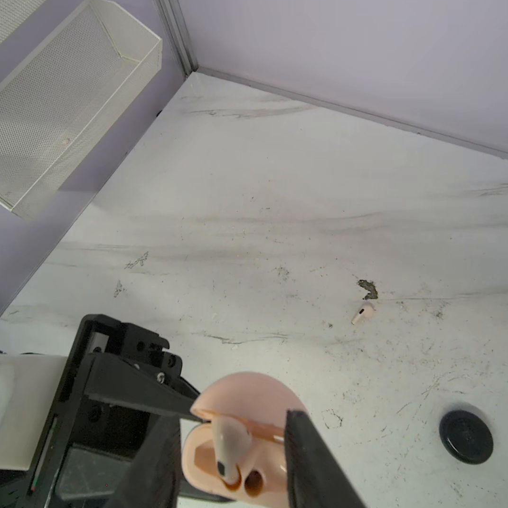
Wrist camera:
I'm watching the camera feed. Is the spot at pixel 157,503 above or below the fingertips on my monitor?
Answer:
Below
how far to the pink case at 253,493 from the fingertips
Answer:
About 3.7 centimetres
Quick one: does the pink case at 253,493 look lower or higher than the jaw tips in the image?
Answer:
Lower
